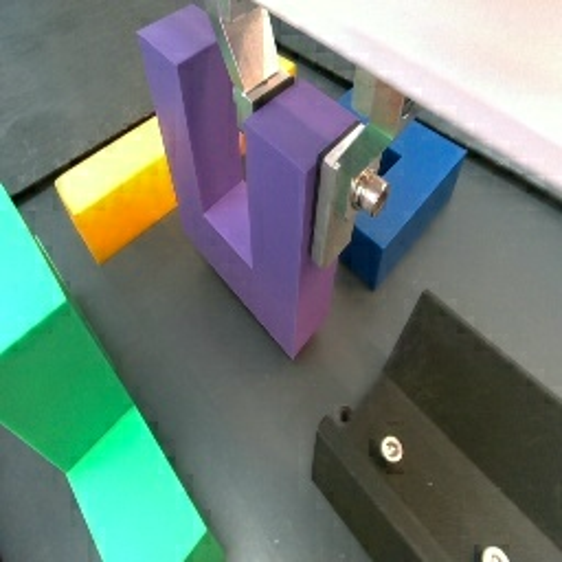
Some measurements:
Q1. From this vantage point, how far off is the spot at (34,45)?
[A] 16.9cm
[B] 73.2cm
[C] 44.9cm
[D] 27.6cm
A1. [D]

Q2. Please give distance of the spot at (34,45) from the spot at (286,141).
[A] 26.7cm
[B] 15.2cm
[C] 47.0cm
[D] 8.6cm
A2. [A]

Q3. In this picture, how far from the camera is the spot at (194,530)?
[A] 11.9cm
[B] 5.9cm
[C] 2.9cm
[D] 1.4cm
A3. [A]

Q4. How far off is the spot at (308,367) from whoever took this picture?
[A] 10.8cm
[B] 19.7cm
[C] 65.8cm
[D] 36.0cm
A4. [B]

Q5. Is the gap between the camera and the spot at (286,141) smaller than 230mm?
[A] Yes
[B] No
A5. [A]

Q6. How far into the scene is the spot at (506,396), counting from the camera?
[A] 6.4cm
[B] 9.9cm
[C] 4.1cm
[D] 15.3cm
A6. [D]

